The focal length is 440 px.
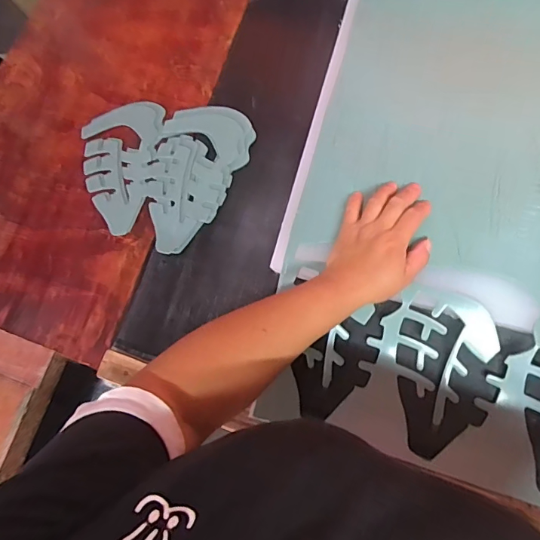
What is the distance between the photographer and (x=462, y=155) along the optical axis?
478mm

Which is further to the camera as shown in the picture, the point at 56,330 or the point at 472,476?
the point at 56,330

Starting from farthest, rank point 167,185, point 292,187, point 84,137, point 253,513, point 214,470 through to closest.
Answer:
point 84,137 > point 167,185 > point 292,187 > point 214,470 > point 253,513

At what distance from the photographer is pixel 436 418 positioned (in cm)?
44.6

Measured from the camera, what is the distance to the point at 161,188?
1.966ft

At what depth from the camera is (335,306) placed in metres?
0.433

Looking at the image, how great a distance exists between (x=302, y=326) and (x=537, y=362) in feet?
0.735

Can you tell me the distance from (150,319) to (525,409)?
0.425 m

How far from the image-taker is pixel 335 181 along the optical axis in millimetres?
506

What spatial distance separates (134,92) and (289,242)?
36.2 cm

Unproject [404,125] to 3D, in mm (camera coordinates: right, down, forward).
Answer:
(160, -172, 503)

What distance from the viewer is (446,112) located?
0.498 metres

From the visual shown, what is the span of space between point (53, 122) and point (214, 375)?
0.540 metres

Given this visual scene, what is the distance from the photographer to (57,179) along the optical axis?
670 mm

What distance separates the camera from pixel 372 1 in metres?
0.540

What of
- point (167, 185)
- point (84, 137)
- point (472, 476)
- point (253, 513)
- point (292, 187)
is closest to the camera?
point (253, 513)

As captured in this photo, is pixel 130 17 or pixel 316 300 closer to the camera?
pixel 316 300

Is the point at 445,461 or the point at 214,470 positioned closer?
the point at 214,470

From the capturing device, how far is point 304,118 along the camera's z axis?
1.766 feet

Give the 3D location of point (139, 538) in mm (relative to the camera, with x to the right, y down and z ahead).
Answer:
(-59, 122, 216)

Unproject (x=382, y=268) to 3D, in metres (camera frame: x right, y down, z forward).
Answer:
(0.113, -0.002, 0.436)

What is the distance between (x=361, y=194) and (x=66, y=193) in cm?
43.6
